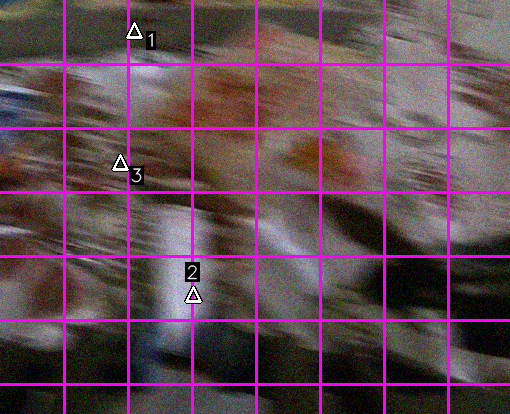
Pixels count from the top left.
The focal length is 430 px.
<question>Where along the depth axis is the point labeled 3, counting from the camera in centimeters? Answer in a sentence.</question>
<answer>Relative to the camera, the point labeled 3 sits at a depth of 20.6 cm.</answer>
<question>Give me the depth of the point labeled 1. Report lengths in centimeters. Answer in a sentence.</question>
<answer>The estimated depth of the point labeled 1 from the camera is 25.3 cm.</answer>
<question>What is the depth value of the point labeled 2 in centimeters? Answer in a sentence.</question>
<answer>Measured from the camera, the point labeled 2 is 15.6 cm away.</answer>
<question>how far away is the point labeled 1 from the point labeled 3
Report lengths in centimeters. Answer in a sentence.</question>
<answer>Measured point to point, the point labeled 3 and the point labeled 1 are 10.4 cm apart.</answer>
